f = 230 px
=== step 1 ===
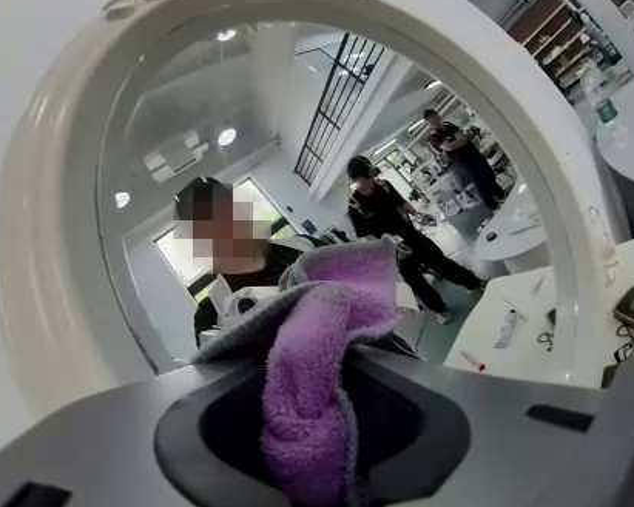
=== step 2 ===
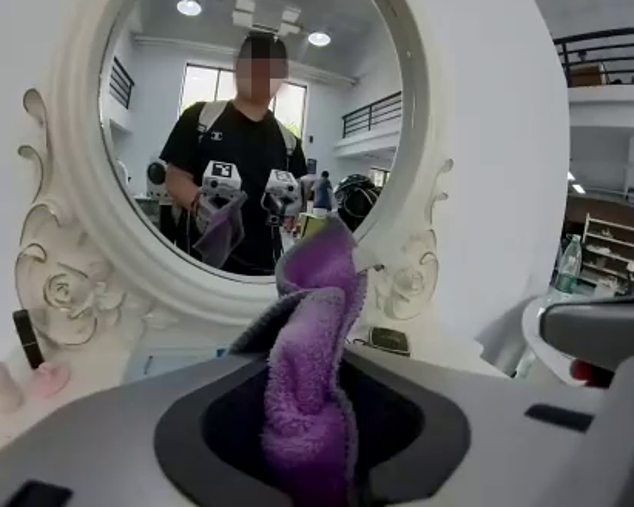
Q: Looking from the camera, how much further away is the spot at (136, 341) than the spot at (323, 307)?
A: 14.8 cm.
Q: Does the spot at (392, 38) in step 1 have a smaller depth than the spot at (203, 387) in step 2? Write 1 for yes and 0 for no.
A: 0
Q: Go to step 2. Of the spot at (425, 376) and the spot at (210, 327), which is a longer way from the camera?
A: The spot at (210, 327).
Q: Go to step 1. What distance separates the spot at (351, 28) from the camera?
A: 23.2 cm.
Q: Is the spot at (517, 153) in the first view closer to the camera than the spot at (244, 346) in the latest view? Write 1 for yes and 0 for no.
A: 0
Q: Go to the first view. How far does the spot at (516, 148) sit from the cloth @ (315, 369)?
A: 39.1 cm.
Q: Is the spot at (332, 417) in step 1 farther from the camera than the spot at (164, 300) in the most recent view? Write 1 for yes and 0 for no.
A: 0
